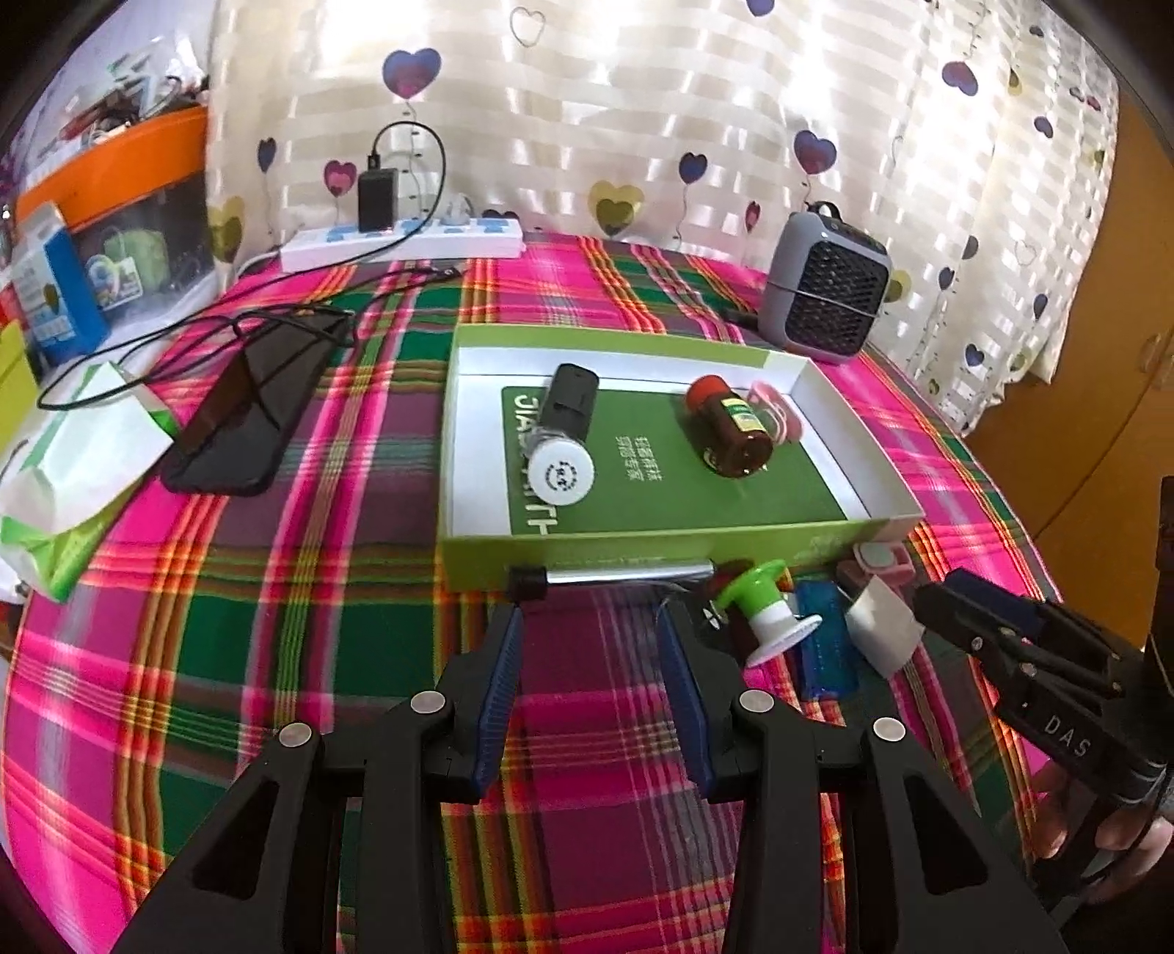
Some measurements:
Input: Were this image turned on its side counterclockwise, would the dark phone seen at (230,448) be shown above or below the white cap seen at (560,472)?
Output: below
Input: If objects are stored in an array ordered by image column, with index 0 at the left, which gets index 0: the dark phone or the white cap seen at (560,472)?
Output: the dark phone
